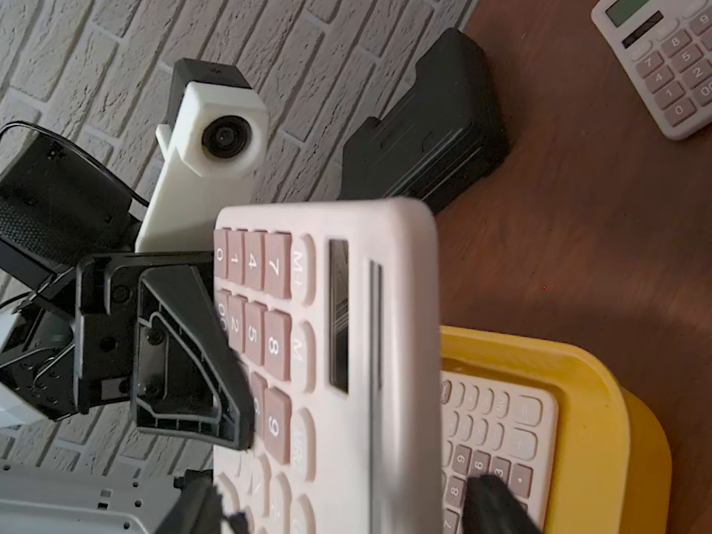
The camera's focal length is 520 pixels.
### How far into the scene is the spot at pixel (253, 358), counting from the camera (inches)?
7.2 inches.

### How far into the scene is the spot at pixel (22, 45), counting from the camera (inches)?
23.5 inches.

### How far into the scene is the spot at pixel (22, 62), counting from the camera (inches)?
23.7 inches.

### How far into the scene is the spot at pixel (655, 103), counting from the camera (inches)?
15.2 inches.

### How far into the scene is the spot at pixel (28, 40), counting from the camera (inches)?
23.5 inches.

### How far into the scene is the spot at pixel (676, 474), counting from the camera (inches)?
12.3 inches.

